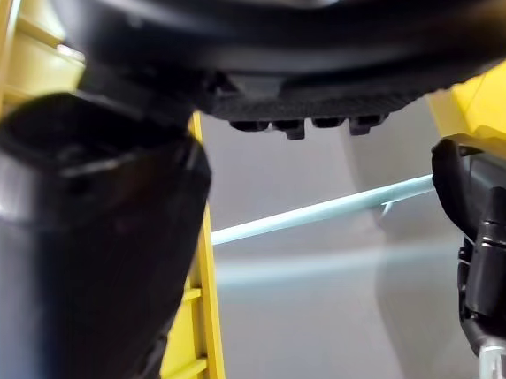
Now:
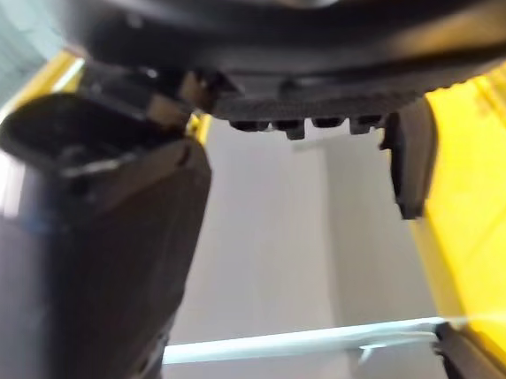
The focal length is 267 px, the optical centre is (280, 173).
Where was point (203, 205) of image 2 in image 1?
on the gripper
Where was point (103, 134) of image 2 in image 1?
on the gripper
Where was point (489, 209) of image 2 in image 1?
out of view
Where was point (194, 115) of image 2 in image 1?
on the gripper
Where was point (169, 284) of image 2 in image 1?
on the gripper
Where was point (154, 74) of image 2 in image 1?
on the gripper
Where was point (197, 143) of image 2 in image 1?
on the gripper
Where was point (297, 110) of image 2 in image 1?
on the gripper
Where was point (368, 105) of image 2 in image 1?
on the gripper
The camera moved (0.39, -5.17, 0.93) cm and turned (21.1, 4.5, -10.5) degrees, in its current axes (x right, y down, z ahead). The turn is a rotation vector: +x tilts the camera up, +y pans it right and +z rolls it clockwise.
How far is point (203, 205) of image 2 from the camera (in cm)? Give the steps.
Same point in image 1: it moves with the camera, so can't triangulate
Depth ~ 7.9 cm
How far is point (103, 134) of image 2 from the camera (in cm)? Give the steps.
Same point in image 1: it moves with the camera, so can't triangulate
Depth ~ 5.0 cm
